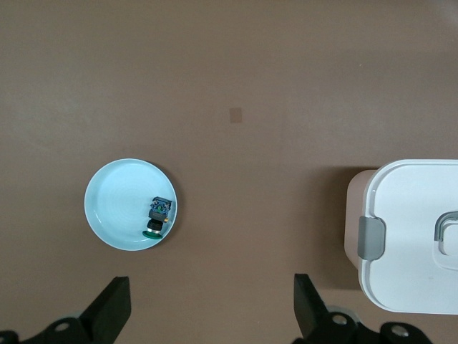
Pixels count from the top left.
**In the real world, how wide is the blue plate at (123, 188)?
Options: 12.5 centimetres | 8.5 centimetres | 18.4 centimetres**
18.4 centimetres

